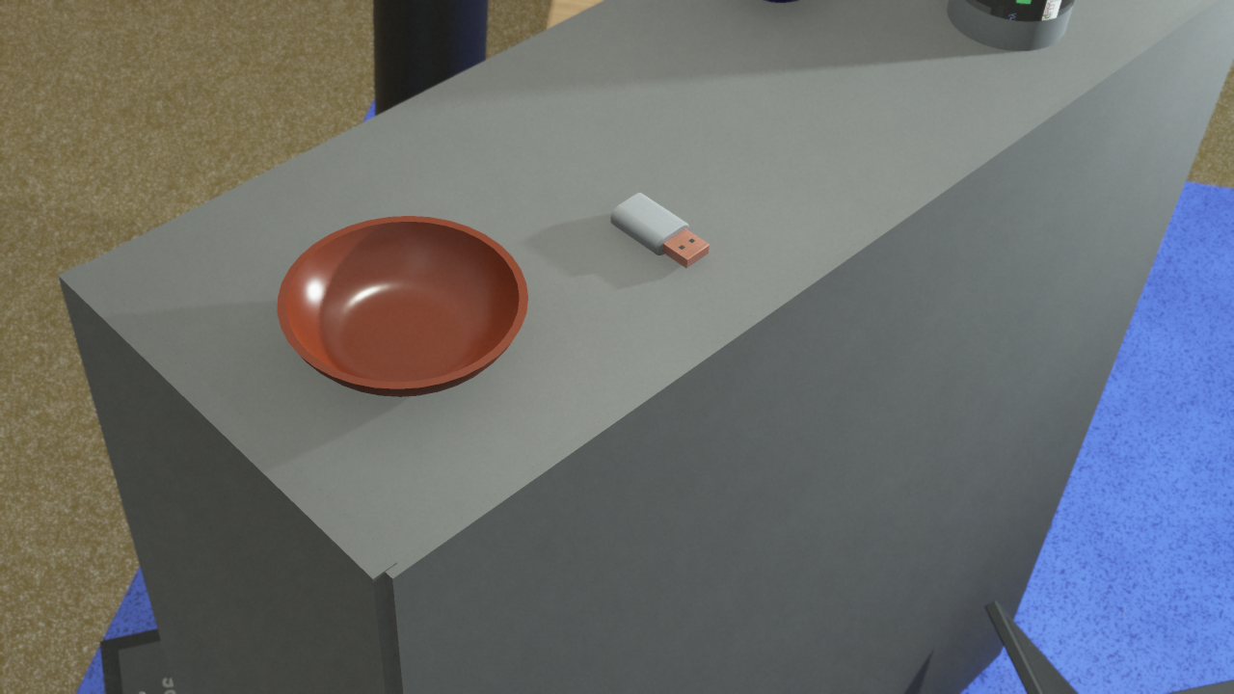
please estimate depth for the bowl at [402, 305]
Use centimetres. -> roughly 54.4 centimeters
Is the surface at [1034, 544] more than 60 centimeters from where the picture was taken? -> yep
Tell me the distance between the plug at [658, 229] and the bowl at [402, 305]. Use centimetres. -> roughly 9.7 centimeters
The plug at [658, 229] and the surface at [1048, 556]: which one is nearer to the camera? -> the plug at [658, 229]
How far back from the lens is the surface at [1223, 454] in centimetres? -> roughly 129.0 centimeters
